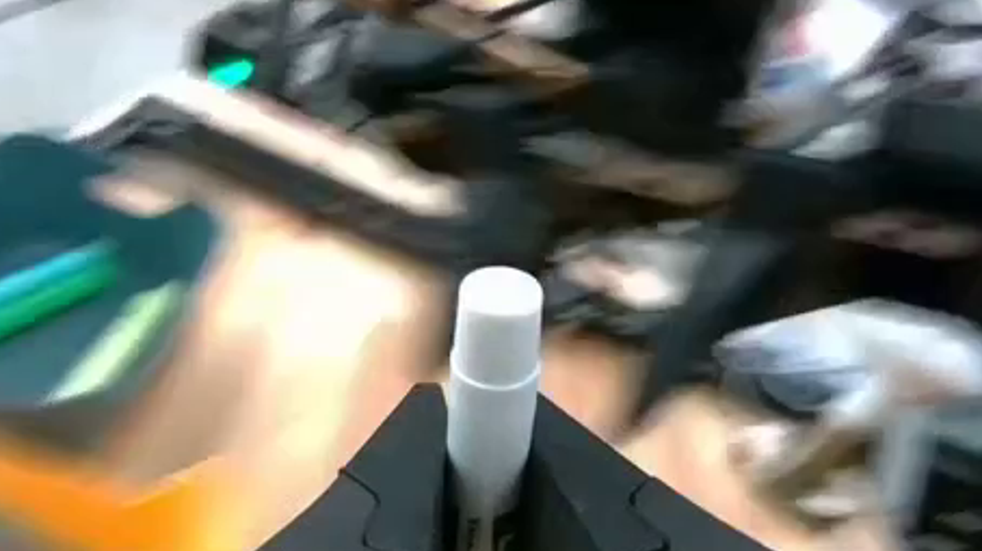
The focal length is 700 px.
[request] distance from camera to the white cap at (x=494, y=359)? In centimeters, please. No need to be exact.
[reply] About 7cm.
